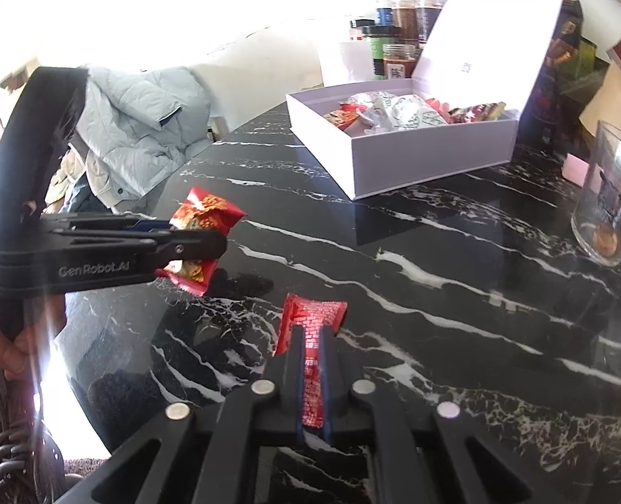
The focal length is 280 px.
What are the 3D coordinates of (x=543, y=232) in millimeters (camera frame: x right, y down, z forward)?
(208, -19, 179)

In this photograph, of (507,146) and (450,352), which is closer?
(450,352)

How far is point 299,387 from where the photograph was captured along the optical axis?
0.082 m

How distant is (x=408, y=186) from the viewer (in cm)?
24.6

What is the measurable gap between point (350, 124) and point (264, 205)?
0.556 feet

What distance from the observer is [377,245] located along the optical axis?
0.198 meters

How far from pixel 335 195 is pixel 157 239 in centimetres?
16.6

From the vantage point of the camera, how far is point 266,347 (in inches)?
6.04

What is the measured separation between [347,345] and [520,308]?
0.119m

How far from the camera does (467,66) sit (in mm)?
275

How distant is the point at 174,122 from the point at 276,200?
0.746m

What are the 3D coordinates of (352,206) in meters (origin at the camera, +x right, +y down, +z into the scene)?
(0.036, -0.039, 0.235)

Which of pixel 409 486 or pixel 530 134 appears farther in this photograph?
pixel 530 134

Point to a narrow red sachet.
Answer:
(312, 322)

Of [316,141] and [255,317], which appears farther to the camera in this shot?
[316,141]

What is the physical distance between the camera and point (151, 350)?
0.160 meters

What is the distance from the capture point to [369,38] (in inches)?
15.71

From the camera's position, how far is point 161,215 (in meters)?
0.285
